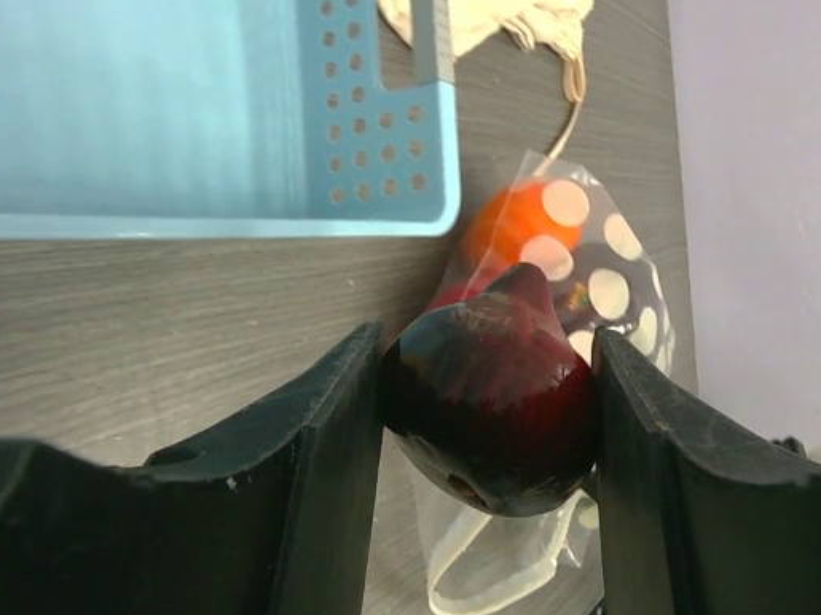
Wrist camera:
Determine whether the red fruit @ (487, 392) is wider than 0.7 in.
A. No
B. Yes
B
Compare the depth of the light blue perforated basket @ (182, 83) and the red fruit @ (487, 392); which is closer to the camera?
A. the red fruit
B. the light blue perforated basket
A
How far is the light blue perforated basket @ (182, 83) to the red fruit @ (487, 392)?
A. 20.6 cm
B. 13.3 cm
A
